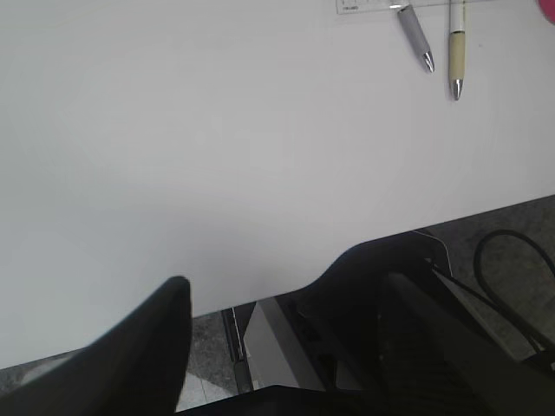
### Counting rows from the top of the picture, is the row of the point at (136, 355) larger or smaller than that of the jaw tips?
larger

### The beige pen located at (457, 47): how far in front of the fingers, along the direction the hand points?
10.7 inches

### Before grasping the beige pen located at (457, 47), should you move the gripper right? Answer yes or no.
yes

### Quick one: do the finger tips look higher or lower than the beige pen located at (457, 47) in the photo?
lower

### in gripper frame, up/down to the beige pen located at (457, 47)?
2.3 inches up

